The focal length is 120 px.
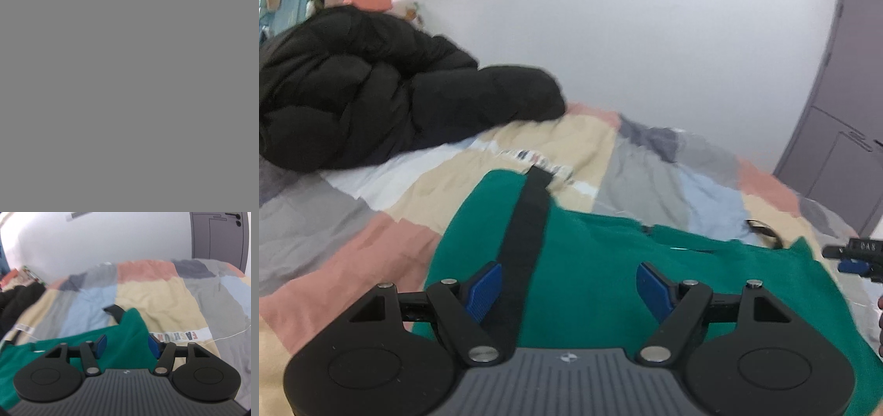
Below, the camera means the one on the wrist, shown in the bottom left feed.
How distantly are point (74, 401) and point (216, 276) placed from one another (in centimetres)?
47.1

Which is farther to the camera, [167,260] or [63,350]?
[167,260]

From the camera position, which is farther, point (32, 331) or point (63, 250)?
point (63, 250)

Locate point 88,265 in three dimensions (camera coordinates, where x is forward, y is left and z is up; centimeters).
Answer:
(142.0, 53.5, 59.8)

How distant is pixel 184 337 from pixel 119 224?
55.95 inches

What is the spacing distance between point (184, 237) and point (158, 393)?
168.5cm

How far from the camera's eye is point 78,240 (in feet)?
3.882

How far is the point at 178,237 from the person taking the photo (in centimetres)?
119.0

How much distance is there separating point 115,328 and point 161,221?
4.817 feet

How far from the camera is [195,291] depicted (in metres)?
0.291

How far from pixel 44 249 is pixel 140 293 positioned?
1.682 meters

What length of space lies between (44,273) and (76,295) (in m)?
1.547

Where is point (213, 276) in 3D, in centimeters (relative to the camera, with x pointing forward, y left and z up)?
(32.2, -30.7, 12.2)

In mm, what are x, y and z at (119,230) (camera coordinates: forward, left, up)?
(1163, 99, 953)

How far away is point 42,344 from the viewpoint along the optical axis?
0.236m

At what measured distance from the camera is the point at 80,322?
0.944 ft

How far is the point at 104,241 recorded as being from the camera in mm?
1240

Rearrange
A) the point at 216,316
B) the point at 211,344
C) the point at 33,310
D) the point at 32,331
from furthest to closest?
the point at 33,310
the point at 32,331
the point at 216,316
the point at 211,344

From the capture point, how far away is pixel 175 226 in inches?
43.10

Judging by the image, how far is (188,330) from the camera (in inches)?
8.18

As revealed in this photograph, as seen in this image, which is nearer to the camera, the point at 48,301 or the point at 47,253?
the point at 48,301

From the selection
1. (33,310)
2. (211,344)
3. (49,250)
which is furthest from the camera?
(49,250)

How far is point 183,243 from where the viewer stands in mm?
1240
